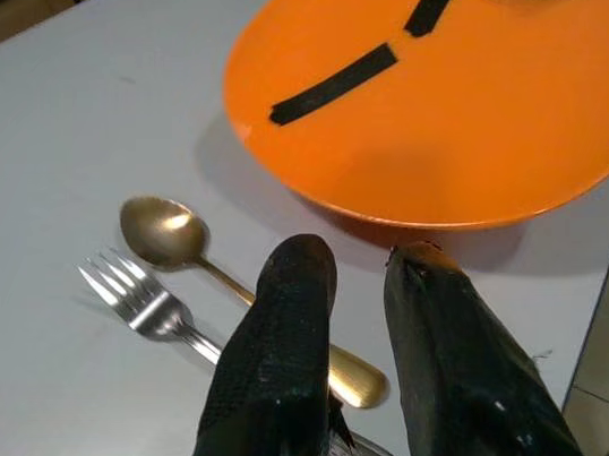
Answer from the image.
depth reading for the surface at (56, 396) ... 221 mm
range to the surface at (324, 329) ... 69 mm
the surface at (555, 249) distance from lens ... 226 mm
